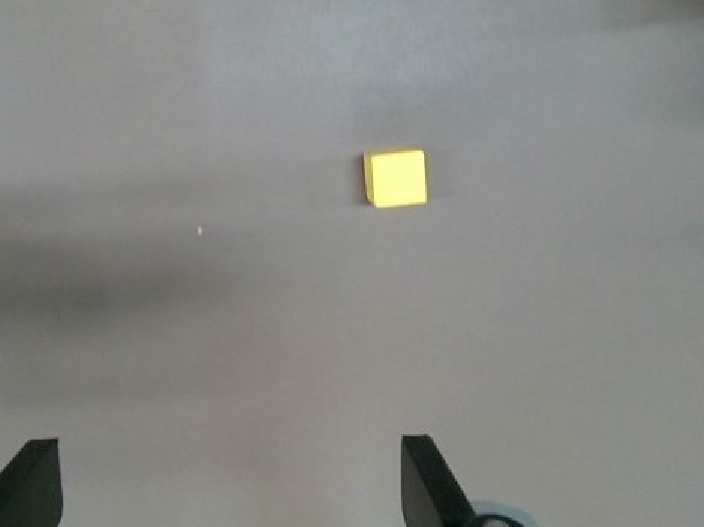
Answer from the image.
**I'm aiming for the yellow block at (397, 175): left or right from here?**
right

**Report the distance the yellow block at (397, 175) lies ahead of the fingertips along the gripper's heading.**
Around 15.5 in forward.

